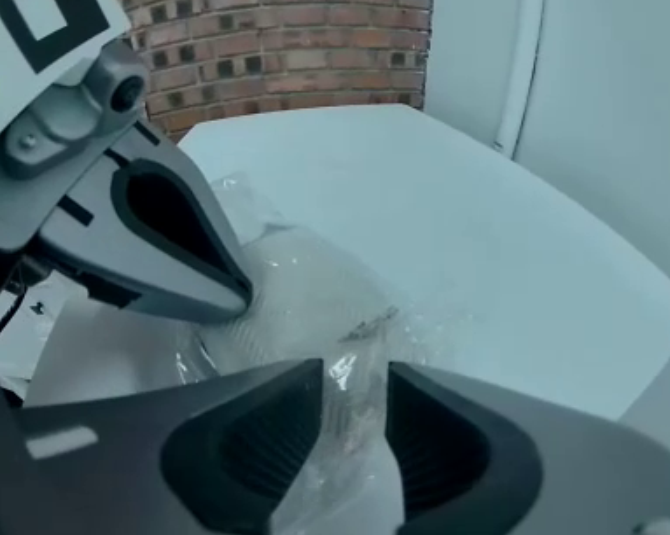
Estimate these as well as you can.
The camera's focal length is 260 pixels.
The z-distance from the camera to the spot at pixel <434, 320> is 18cm.
Of the spot at pixel <532, 256> and the spot at pixel <474, 411>, the one nearer the lens is the spot at pixel <474, 411>.
The distance between the lens and the spot at pixel <401, 273> is 21cm.
The direct distance between the spot at pixel <410, 308> and the spot at pixel <331, 235> works out to 11cm.
Between the spot at pixel <254, 145> and the spot at pixel <410, 308>, the one that lies farther from the camera is the spot at pixel <254, 145>.
